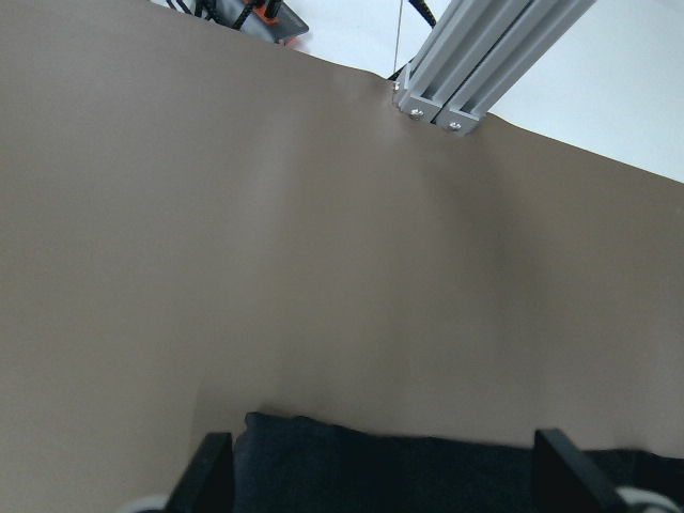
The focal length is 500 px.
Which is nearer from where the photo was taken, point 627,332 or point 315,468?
point 315,468

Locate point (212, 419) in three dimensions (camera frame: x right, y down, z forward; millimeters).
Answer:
(-70, 86, 266)

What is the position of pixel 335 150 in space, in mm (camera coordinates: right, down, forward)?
(-5, -79, 362)

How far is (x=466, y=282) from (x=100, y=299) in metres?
0.24

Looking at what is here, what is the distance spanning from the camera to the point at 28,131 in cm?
29.7

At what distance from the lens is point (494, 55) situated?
330 millimetres

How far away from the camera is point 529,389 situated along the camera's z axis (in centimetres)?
33.8

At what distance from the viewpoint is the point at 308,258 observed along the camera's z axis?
0.32 meters

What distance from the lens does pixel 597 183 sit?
0.43 meters

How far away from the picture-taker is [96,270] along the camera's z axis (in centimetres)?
27.9

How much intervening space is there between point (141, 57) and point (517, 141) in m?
0.30

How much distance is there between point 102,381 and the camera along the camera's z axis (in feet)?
0.84

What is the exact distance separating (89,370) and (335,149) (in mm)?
214

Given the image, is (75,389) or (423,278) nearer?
(75,389)

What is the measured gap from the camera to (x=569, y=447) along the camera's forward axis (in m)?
0.14

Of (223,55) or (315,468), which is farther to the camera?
(223,55)

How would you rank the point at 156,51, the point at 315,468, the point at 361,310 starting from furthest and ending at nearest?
the point at 156,51
the point at 361,310
the point at 315,468

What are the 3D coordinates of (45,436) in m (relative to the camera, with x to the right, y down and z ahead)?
(-0.143, 0.086, 0.238)

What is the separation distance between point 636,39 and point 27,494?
0.82 meters

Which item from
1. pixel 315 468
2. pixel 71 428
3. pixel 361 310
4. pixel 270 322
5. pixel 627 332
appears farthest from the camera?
pixel 627 332

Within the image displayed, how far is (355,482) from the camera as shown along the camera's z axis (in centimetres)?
27.7

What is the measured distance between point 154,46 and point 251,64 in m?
0.07

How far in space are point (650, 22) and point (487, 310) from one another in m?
0.62
